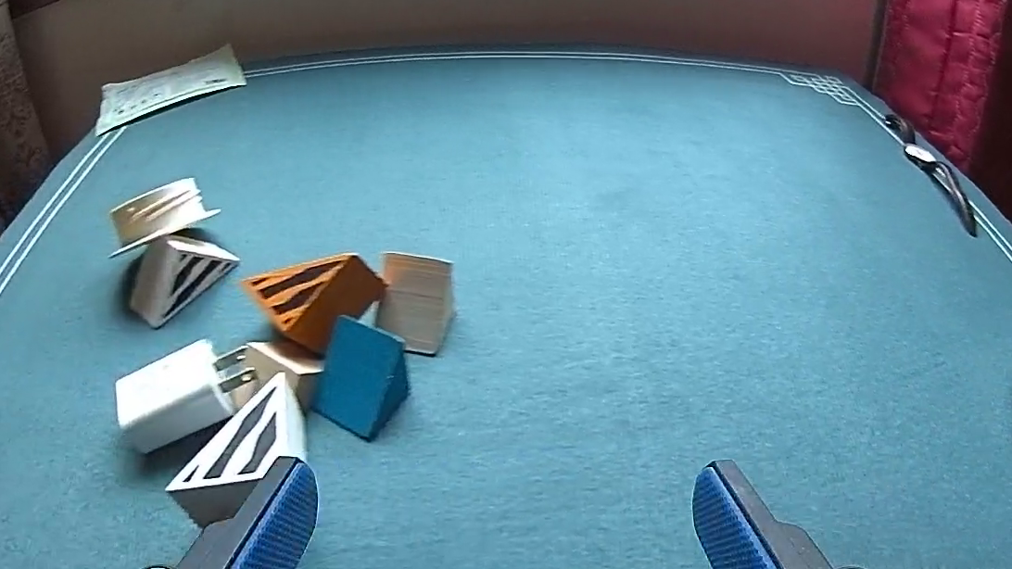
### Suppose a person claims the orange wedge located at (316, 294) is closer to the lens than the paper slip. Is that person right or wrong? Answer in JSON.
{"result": "right"}

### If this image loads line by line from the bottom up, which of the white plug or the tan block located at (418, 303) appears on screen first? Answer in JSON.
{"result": "the white plug"}

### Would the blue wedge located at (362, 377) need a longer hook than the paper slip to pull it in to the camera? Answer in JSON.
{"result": "no"}

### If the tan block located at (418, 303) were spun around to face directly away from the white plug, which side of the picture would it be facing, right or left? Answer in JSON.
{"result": "right"}

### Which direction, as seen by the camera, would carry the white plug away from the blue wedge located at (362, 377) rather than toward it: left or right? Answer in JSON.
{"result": "left"}

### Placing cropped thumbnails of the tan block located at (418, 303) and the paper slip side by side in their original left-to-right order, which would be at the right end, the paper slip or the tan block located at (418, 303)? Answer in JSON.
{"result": "the tan block"}

